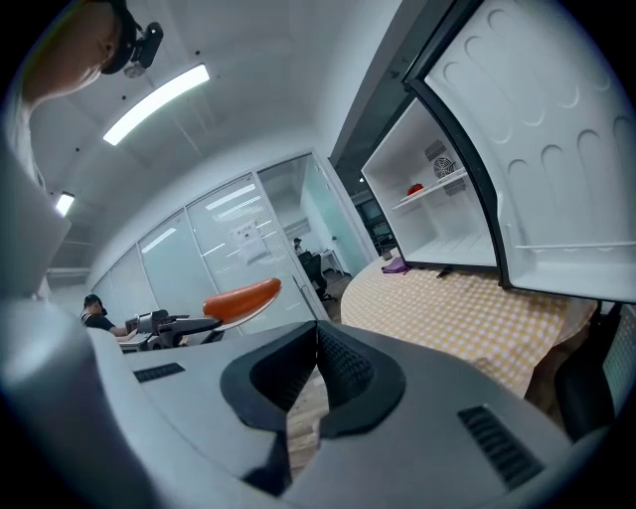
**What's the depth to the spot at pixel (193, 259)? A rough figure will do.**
155 cm

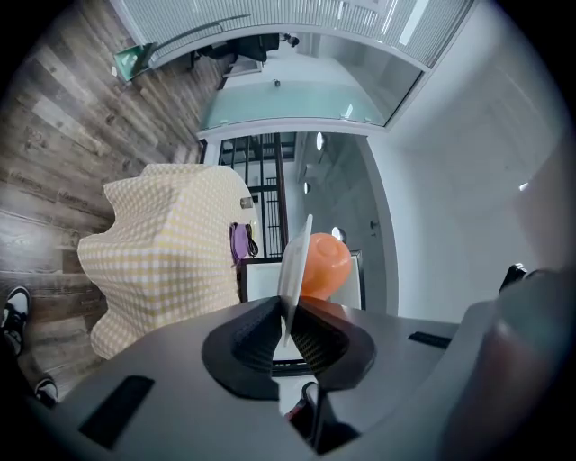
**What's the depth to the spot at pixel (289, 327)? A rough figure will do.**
9 cm

